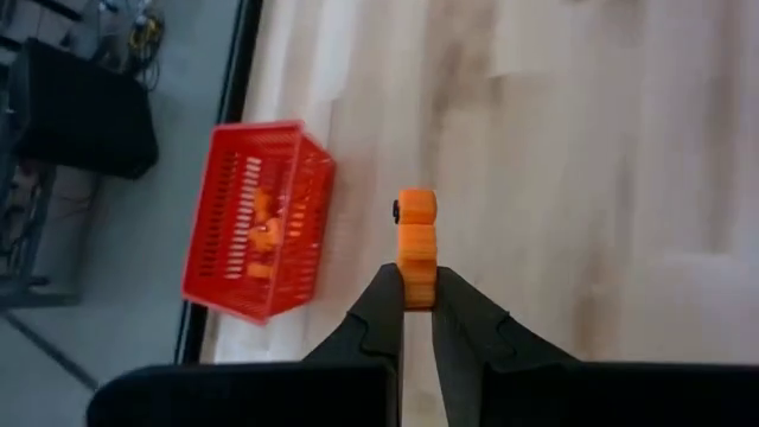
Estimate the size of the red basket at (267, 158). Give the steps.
True size ≈ 15.0 cm
Edge pixels: (242, 316), (281, 123)
Size in the image = √((281 − 242)² + (316 − 123)²) = 197 px
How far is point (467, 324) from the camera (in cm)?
7.1
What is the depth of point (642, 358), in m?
0.199
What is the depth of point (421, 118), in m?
0.293
